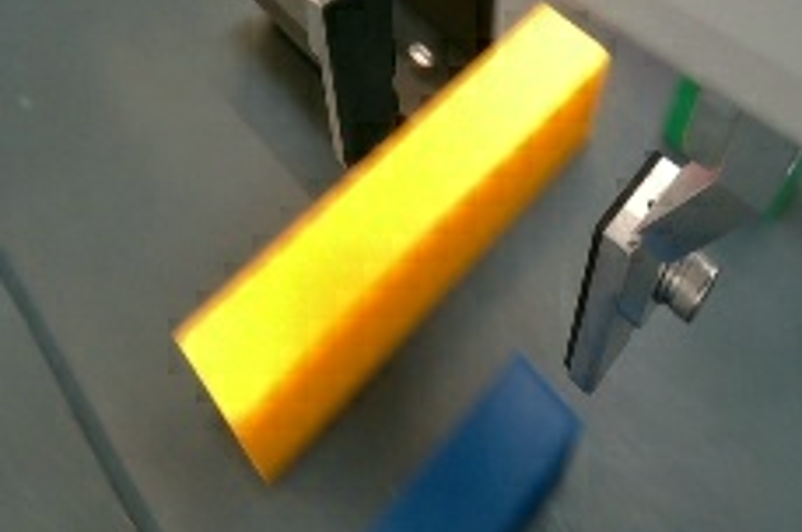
How long is the yellow bar in reality?
A. 7.7 inches
B. 14.1 inches
-> A
please estimate depth for the yellow bar
A. 7.4 inches
B. 4.0 inches
-> A
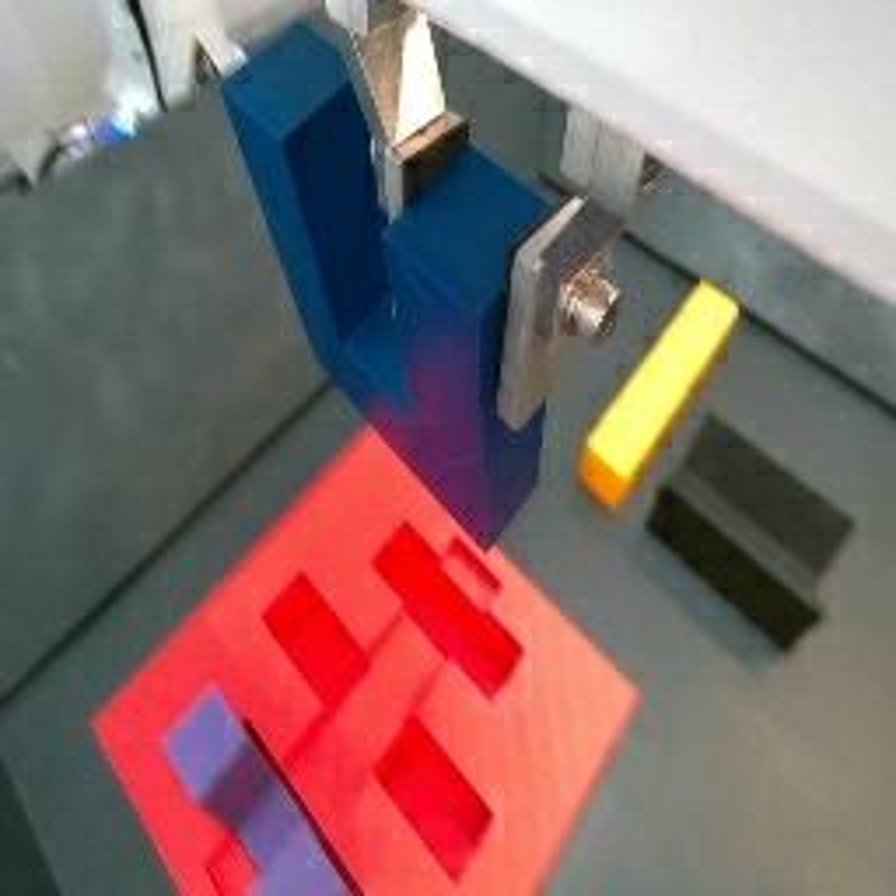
please estimate depth for the yellow bar
A. 8.1 inches
B. 5.4 inches
C. 12.0 inches
D. 17.9 inches
-> D
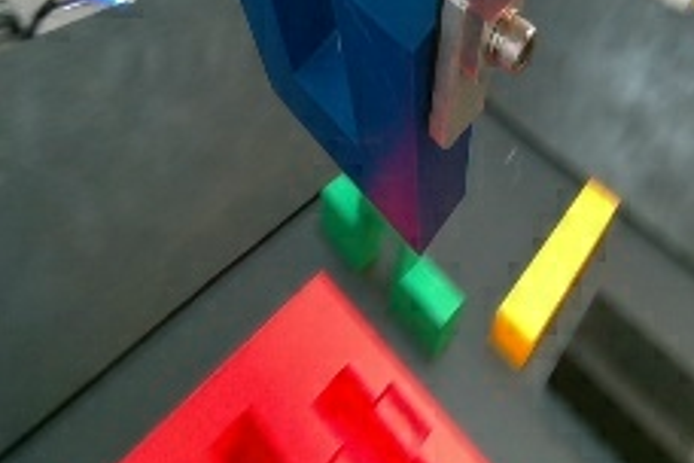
please estimate depth for the yellow bar
A. 17.4 inches
B. 53.4 inches
C. 30.5 inches
-> A
